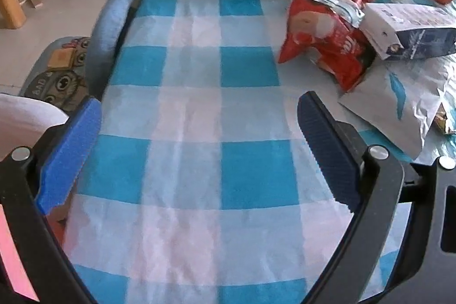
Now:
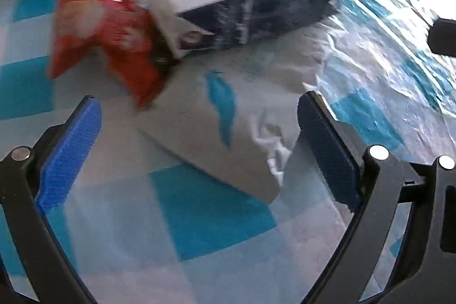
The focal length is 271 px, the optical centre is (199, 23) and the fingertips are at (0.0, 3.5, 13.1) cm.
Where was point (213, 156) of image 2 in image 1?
[390, 124]
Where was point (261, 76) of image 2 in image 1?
[417, 81]
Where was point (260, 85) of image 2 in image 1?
[417, 86]
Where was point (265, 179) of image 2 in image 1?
[416, 142]
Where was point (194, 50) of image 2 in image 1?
[392, 55]
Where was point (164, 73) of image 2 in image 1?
[364, 70]
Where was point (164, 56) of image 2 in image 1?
[365, 59]
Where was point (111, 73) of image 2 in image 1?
[321, 66]
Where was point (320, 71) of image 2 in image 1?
[444, 87]
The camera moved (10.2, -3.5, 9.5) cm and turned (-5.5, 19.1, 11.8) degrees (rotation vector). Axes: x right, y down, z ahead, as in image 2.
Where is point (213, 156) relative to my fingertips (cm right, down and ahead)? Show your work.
Match in image 1: (390, 124)
Lens distortion: significant, but it mostly cancels in the depth
Without the rotation = (390, 124) rotated by (5.5, -19.1, -11.8) degrees = (285, 57)
Disparity in y = 57 - 156 = -99 px
Pixels from centre = 57 - 23 = 34 px
Depth = (focal length * move down - pixels from centre * move ahead) / disparity = (271 * (-3.5) - 34 * 9.5) / (-99) = (-948.5 - 323) / (-99) = -1271.5 / (-99) = 12.8 cm
Right of the camera: about 0.8 cm
Down from the camera: about 6.9 cm
Offset = (right, down, depth) - fingertips = (0.8, 6.9, 12.8) - (0.0, 3.5, 13.1) = (0.8, 3.4, -0.3) cm
Between the fingers? no
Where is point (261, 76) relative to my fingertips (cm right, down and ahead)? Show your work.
Match in image 1: (417, 81)
Lens distortion: significant, but it mostly cancels in the depth
Without the rotation = (417, 81) rotated by (5.5, -19.1, -11.8) degrees = (299, 17)
Disparity in y = 17 - 76 = -59 px
Pixels from centre = 17 - 23 = -6 px
Depth = (focal length * move down - pixels from centre * move ahead) / disparity = (271 * (-3.5) - (-6) * 9.5) / (-59) = (-948.5 - (-57)) / (-59) = -891.5 / (-59) = 15.1 cm
Right of the camera: about 3.6 cm
Down from the camera: about 3.0 cm
Offset = (right, down, depth) - fingertips = (3.6, 3.0, 15.1) - (0.0, 3.5, 13.1) = (3.6, -0.5, 2.0) cm
Between the fingers? no
